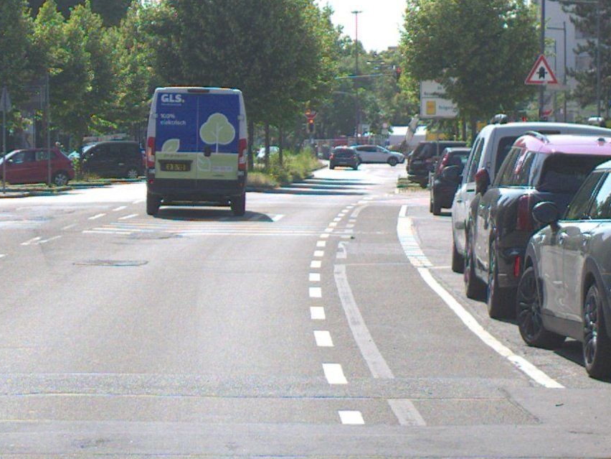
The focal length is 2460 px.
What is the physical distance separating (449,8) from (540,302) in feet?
201

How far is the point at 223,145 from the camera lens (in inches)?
1929

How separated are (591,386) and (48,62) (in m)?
65.6

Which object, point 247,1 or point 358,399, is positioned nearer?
point 358,399

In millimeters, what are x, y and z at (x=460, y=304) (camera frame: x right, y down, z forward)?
(1383, 668, 22071)

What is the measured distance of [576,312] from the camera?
18.1m

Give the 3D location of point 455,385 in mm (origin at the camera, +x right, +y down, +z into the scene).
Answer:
(906, 932, 14942)

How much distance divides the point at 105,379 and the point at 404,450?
3477 millimetres

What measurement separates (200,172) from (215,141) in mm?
692

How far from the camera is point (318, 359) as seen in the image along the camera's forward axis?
54.3ft

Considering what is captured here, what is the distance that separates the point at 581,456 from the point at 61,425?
2.65m

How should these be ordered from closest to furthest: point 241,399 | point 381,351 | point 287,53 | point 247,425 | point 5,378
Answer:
point 247,425
point 241,399
point 5,378
point 381,351
point 287,53

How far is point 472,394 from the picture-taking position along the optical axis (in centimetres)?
1456

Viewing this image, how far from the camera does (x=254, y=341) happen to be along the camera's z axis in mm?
18002

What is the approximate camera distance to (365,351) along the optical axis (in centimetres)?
1714

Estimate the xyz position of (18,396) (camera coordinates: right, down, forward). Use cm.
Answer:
(-164, 94, 1396)

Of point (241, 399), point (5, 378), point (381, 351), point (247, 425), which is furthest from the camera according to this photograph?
point (381, 351)

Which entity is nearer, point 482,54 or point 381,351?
point 381,351

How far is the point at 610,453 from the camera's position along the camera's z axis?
11886 mm

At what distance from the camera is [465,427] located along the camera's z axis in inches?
502

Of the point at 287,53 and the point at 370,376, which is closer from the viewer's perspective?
the point at 370,376

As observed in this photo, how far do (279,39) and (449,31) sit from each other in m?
5.51

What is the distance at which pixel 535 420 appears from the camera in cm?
1317
